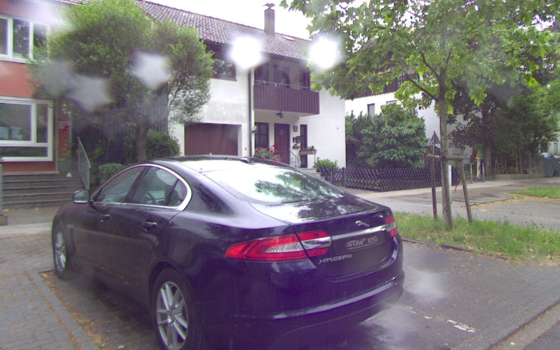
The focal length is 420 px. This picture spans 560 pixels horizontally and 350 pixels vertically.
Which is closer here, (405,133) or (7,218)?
(7,218)

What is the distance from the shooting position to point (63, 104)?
462 inches

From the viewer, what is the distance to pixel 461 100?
73.7 feet

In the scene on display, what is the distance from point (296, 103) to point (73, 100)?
972cm

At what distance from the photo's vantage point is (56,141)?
13.0 m

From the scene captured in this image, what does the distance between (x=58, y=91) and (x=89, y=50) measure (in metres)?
1.78

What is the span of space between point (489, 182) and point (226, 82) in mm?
13835

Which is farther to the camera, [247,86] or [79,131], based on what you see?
[247,86]

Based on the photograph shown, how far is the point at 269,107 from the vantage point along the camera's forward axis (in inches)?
695

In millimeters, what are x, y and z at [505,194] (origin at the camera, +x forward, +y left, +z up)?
(14416, -7937, -669)

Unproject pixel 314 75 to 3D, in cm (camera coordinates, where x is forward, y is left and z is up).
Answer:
(808, -68, 188)

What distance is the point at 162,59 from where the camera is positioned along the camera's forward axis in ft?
38.7

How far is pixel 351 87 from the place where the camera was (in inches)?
333

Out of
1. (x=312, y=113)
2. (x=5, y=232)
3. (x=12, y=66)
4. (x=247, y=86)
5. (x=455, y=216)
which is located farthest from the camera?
(x=312, y=113)

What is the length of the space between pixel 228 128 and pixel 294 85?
4.91 m

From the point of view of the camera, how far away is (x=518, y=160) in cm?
2509

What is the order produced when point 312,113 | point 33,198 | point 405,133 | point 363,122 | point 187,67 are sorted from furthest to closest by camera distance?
point 363,122
point 312,113
point 405,133
point 187,67
point 33,198

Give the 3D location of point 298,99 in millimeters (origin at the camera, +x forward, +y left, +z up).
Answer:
(18678, -861, 3263)

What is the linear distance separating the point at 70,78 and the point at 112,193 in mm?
7455

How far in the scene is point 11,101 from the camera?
14342mm

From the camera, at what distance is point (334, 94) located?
9.05m

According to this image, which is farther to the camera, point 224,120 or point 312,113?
point 312,113

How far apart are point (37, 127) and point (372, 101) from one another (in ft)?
81.1
